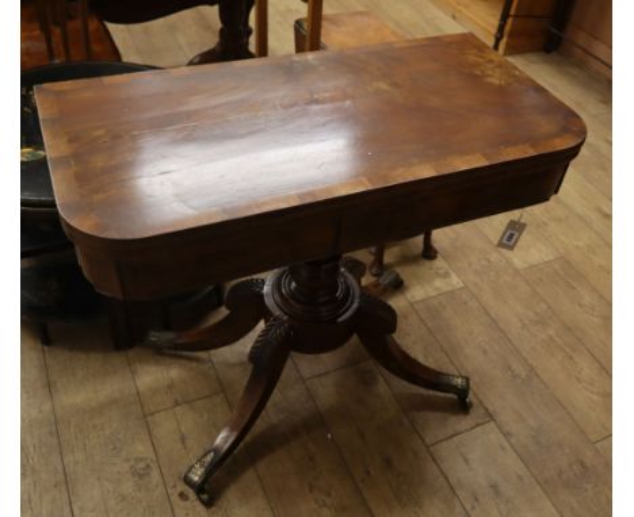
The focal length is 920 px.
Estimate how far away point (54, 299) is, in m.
2.04
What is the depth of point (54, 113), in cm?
151.9
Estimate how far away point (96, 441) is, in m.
1.88
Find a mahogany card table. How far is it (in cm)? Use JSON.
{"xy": [293, 188], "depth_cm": 142.8}
